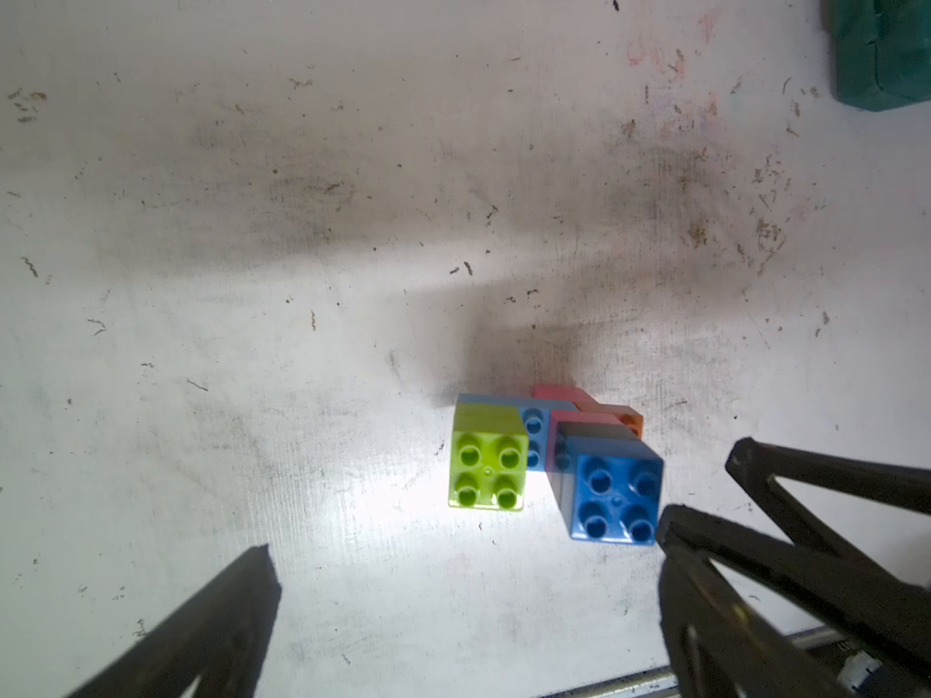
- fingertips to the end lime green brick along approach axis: 3.1 in
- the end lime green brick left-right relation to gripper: right
